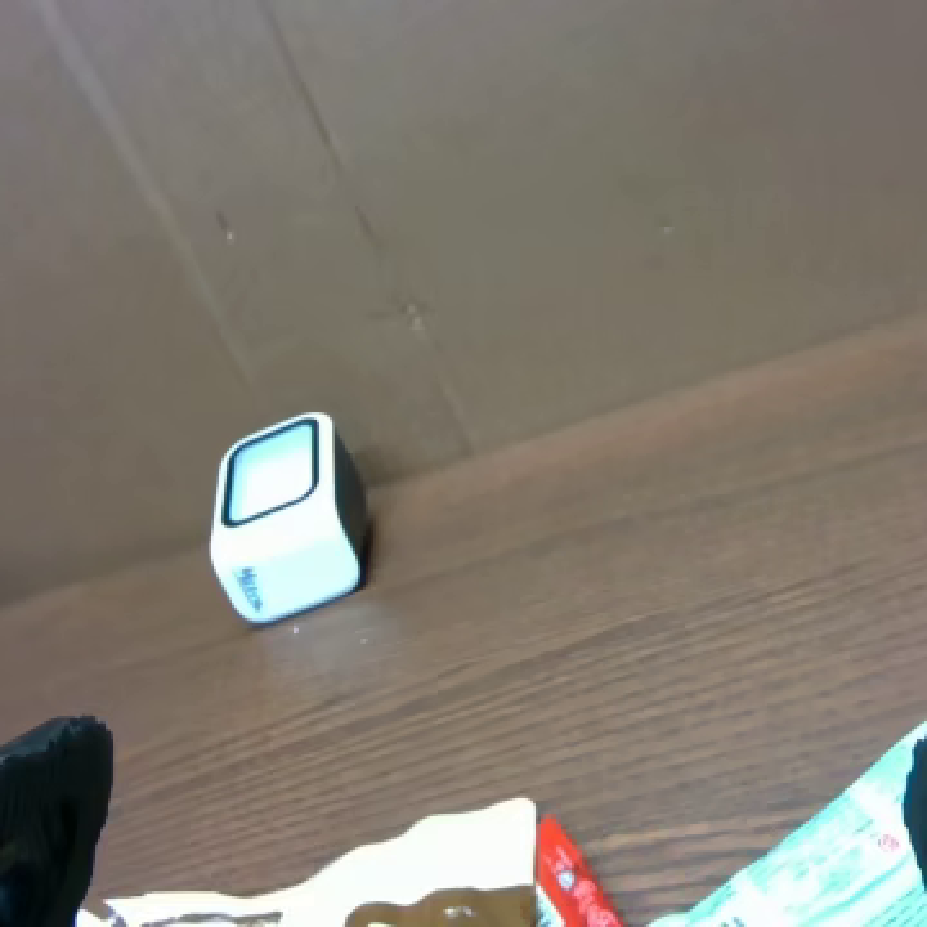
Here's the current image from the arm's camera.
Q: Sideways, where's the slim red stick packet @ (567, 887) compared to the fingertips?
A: 1.7 centimeters right
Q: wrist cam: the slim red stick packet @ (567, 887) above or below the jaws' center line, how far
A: 17.2 centimeters down
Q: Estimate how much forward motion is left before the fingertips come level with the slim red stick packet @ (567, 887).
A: 12.1 centimeters
